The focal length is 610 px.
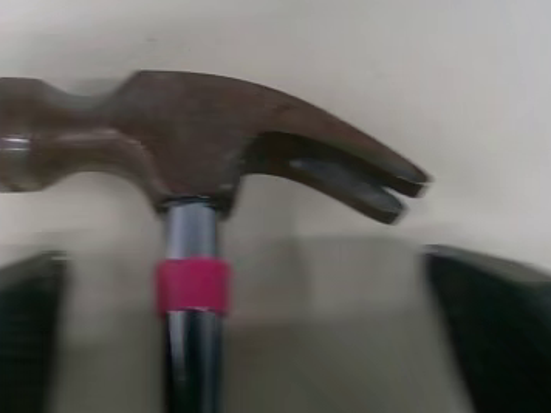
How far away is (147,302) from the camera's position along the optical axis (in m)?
0.099

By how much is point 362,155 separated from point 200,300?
0.037 m

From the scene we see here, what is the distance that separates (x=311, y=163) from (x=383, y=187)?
0.043ft

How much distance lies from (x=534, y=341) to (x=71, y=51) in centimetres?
9.1

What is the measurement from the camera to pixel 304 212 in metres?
0.107

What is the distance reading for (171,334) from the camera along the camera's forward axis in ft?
0.286

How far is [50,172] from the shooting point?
0.098m

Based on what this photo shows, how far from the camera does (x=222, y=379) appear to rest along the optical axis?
88 millimetres

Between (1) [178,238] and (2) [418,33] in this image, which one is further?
(2) [418,33]

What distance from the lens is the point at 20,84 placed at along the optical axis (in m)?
0.096

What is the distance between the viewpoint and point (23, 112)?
0.094m

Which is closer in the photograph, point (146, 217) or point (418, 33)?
point (146, 217)

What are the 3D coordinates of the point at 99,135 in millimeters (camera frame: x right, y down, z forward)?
(-28, -11, 96)

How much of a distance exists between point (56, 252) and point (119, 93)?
0.028 meters

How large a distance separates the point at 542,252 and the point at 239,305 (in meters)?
0.053

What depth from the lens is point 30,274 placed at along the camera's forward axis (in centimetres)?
8.7

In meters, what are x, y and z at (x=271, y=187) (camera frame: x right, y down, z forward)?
(-0.001, -0.003, 0.108)

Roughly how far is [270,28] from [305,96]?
1.7cm

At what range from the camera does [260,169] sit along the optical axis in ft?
0.344

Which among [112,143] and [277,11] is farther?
[277,11]

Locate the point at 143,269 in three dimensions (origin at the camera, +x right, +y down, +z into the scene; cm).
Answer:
(-2.2, 1.1, 10.0)
